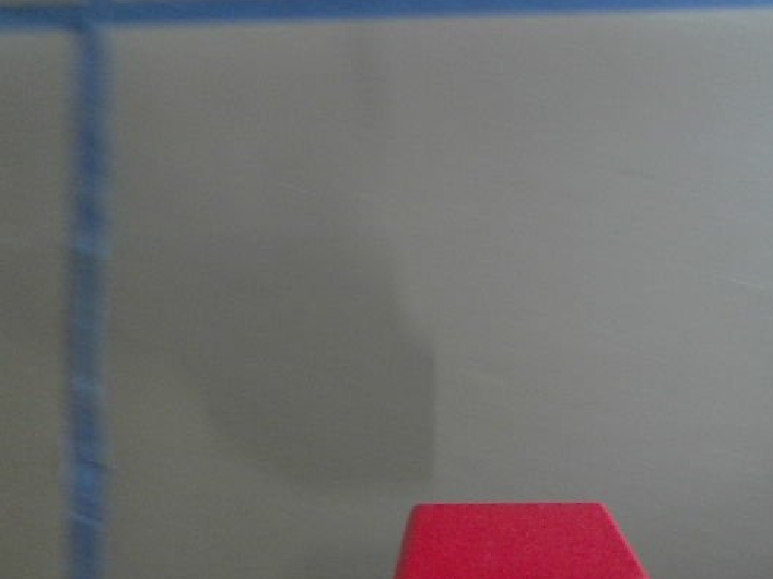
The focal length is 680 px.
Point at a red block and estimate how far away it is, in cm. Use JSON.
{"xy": [478, 563], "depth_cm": 14.0}
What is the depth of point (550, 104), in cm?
23.7
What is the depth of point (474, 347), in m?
0.24
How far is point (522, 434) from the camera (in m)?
0.24
